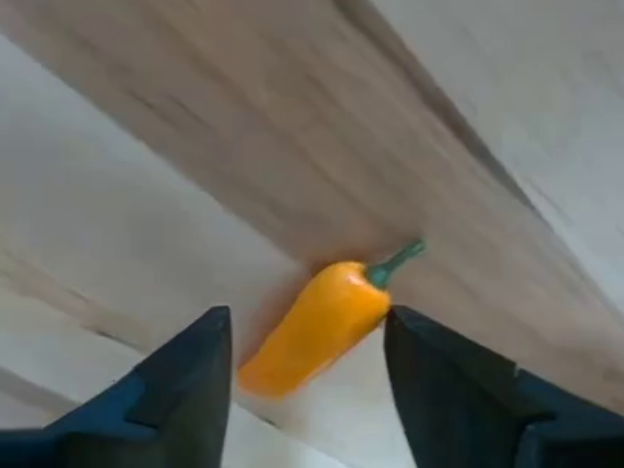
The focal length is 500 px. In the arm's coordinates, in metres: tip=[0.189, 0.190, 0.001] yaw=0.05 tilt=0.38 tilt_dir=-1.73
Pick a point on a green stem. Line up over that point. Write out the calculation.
Green stem: at (382, 272)
Spot straight below the gripper: (319, 324)
Error right in the picture ~ 0.014 m
Error up in the picture ~ 0.010 m
Picture right, in the arm's axes = (cos(yaw), sin(yaw)) = (cos(0.05), sin(0.05)) = (0.999, 0.050)
Picture up, in the arm's axes = (-sin(yaw), cos(yaw)) = (-0.050, 0.999)
Move = error right * picture right + error up * picture up = 0.014 * (0.999, 0.050) + 0.010 * (-0.050, 0.999) = (0.013, 0.011) m
Target = tip + move = (0.189, 0.190) + (0.013, 0.011) = (0.202, 0.201) m
Length of the move = sqrt(0.013**2 + 0.011**2) = 0.017 m
Lined up to begin with (within 0.02 m)? 0.017 < 0.02, so yes
